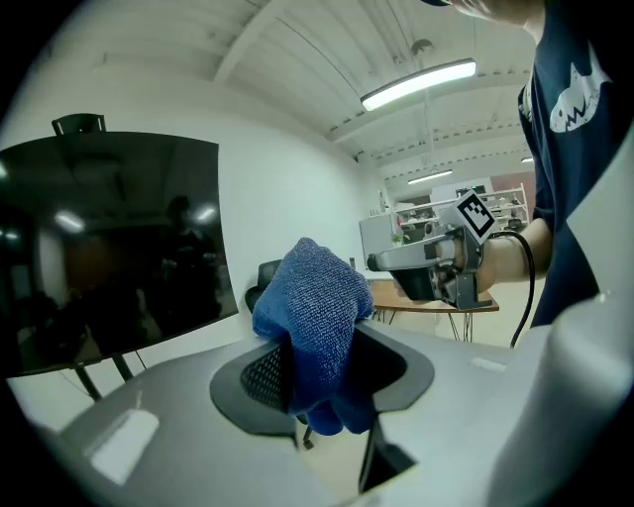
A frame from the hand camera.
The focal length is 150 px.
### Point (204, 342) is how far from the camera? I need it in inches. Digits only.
25.8

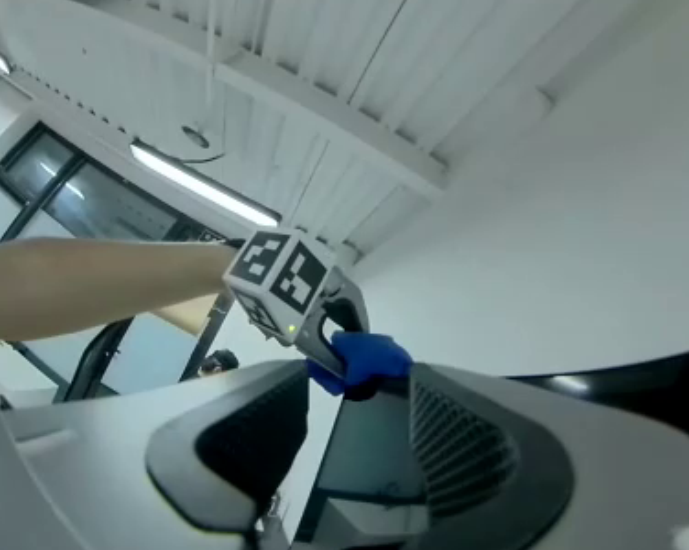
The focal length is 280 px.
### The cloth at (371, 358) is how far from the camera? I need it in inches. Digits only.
12.8

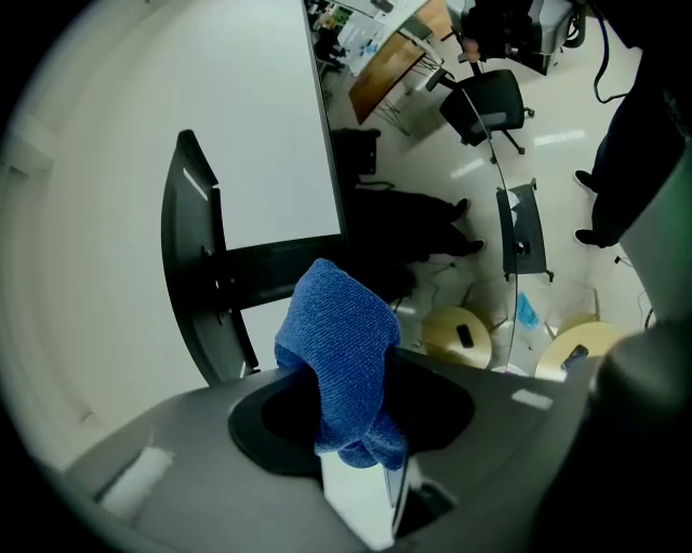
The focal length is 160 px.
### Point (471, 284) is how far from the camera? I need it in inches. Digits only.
52.0

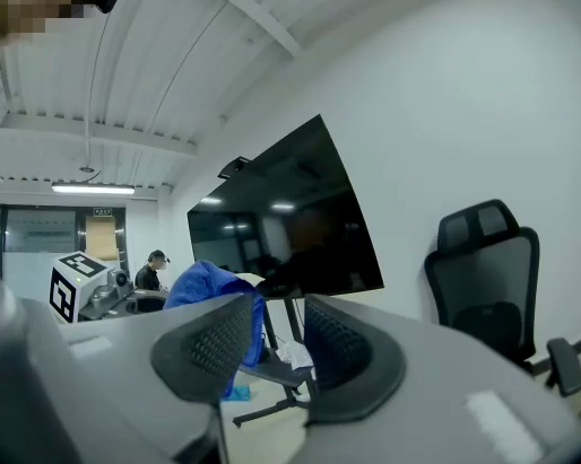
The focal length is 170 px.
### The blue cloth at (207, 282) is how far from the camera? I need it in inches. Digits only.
7.2

